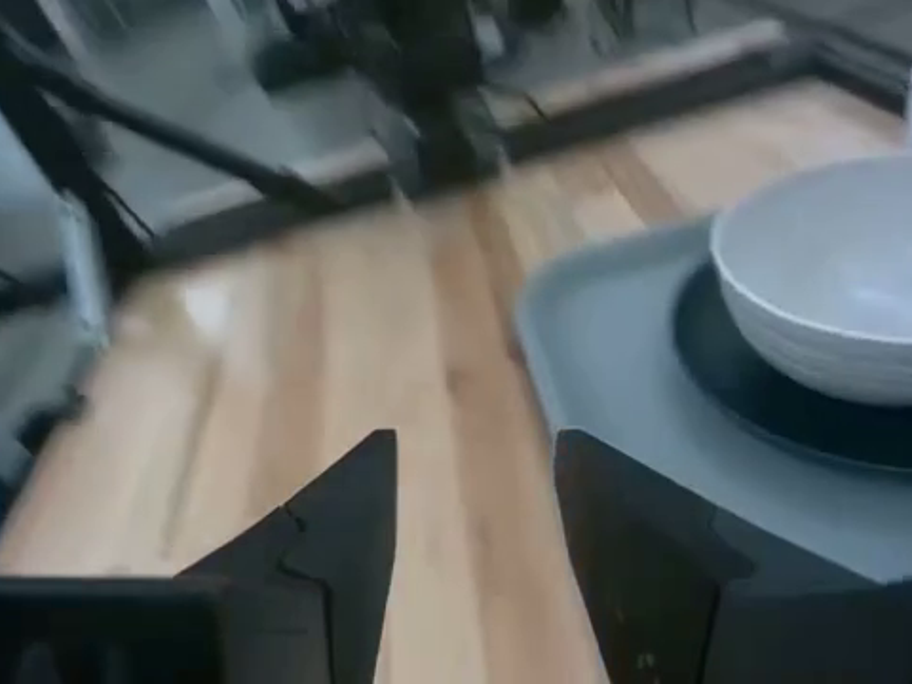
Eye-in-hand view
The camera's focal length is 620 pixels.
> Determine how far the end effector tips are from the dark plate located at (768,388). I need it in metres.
~0.260m
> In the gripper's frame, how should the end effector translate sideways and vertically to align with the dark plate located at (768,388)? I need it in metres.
0.166m right, then 0.073m down
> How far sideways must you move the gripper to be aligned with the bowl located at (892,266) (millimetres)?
238mm right
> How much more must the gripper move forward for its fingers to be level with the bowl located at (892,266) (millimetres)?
~219mm
